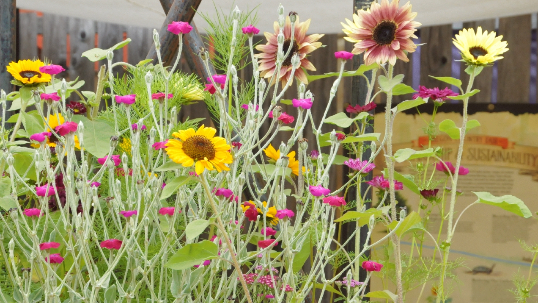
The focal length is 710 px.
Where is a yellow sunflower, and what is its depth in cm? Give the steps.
Pixel: (199, 149)
Endpoints: (167, 143), (232, 156)
Size in the image = √((232 − 167)² + (156 − 143)²) = 66 px
Actual size ≈ 9.6 cm
Depth = focal length × actual size / size in the image = 710 × 9.6 / 66 = 103.3 cm
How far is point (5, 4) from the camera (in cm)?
186.8
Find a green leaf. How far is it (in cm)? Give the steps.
Pixel: (504, 203)
Endpoints: (472, 193), (531, 212)
Size in the image = √((531 − 472)² + (212 − 193)²) = 62 px
Actual size ≈ 11.1 cm
Depth = focal length × actual size / size in the image = 710 × 11.1 / 62 = 127.1 cm
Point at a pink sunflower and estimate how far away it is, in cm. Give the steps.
Pixel: (382, 32)
Endpoints: (346, 40), (421, 24)
Size in the image = √((421 − 346)² + (40 − 24)²) = 77 px
Actual size ≈ 13.6 cm
Depth = focal length × actual size / size in the image = 710 × 13.6 / 77 = 125.4 cm
